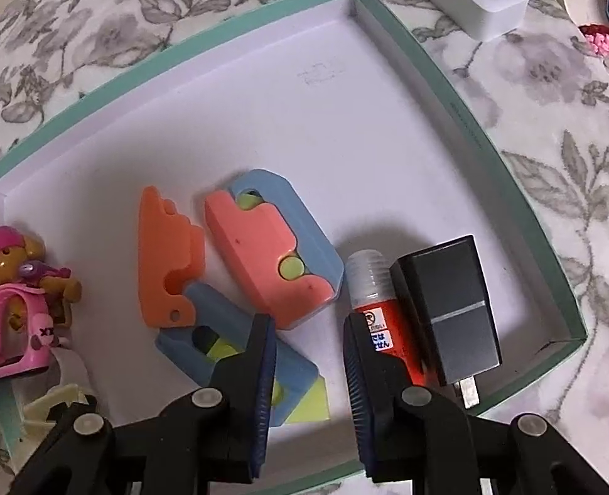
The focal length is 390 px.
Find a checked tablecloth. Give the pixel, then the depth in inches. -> The camera can't see the checked tablecloth from here.
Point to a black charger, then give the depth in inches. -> [451, 303], 5.1 inches
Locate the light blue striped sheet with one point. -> This image doesn't seem to have a light blue striped sheet in it.
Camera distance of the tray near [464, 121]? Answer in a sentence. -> I'd say 6.5 inches.
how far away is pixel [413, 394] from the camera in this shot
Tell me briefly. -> Depth: 3.1 inches.
